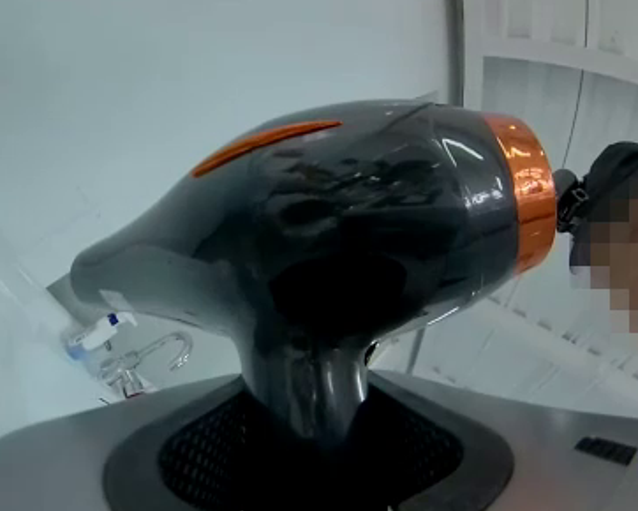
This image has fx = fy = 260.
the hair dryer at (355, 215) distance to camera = 3.0 inches
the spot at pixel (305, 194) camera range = 3.1 inches
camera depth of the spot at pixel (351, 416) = 3.3 inches
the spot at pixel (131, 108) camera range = 16.7 inches
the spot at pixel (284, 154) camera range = 3.2 inches
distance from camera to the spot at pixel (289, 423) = 3.2 inches
